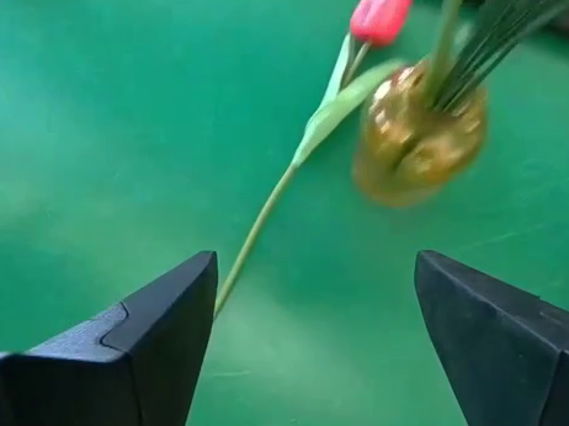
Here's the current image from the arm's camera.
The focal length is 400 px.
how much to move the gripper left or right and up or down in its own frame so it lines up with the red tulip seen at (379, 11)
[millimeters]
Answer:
The sideways and vertical offset from the gripper's axis to the red tulip seen at (379, 11) is 52 mm right and 84 mm up.
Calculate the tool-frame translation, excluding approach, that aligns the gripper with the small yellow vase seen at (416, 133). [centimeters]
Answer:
It's 4.9 cm right and 2.1 cm up in the gripper's frame.
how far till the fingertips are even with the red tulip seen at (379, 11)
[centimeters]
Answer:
20.9 cm ahead.
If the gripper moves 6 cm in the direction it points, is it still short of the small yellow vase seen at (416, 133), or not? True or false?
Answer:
true
